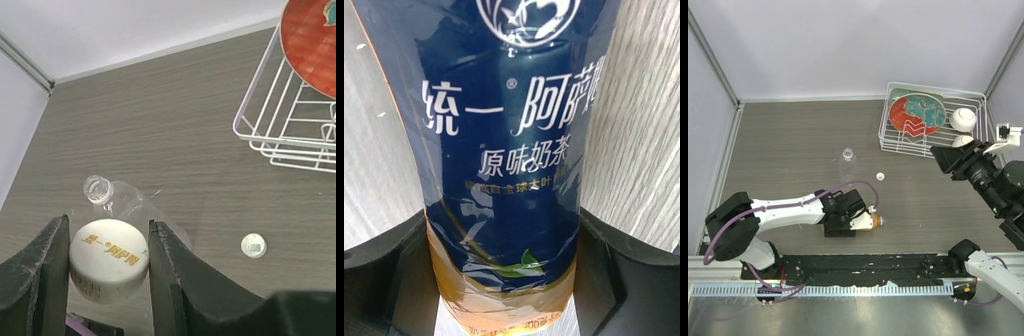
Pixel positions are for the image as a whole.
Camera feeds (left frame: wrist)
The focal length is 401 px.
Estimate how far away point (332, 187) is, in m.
0.503
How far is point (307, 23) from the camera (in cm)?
46.8
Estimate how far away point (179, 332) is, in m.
0.082
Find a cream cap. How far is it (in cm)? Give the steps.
Pixel: (108, 260)
Endpoints: (109, 218), (109, 303)
Apparent size = 303 − 218 = 85 px
True size ≈ 2.9 cm
Distance = focal length × true size / apparent size = 401 × 2.9 / 85 = 13.7 cm
